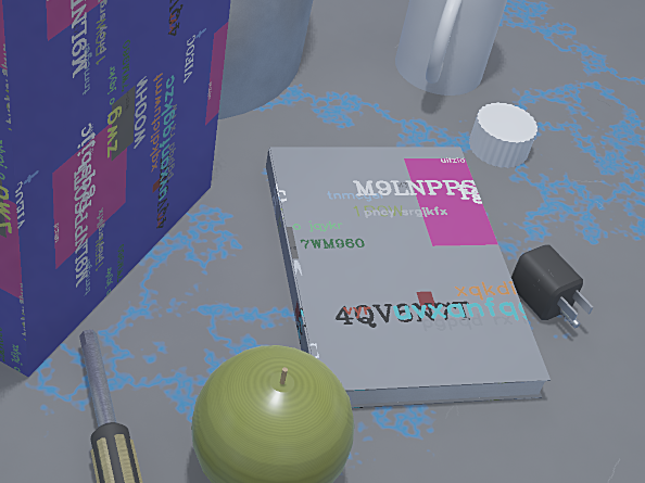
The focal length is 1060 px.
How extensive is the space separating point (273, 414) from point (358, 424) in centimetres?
10.3

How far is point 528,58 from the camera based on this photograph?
2.806 feet

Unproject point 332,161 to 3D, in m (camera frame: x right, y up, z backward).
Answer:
(0.007, 0.054, -0.705)

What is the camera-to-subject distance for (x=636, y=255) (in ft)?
2.337

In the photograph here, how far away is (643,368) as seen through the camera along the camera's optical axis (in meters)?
0.644

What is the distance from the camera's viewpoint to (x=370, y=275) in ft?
2.095

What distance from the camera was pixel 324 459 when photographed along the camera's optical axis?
501 mm

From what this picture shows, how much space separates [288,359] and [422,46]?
34.6cm

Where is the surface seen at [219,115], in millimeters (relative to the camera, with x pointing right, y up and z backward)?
(-72, 89, -742)

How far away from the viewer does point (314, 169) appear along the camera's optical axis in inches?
27.41

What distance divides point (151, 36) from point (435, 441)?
0.266 meters

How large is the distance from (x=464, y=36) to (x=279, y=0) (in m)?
0.149

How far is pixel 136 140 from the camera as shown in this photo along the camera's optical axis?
1.839 feet

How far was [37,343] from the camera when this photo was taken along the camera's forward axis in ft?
1.845

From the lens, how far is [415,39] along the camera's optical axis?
78.4cm

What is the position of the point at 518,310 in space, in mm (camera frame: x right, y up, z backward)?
(118, -42, -637)
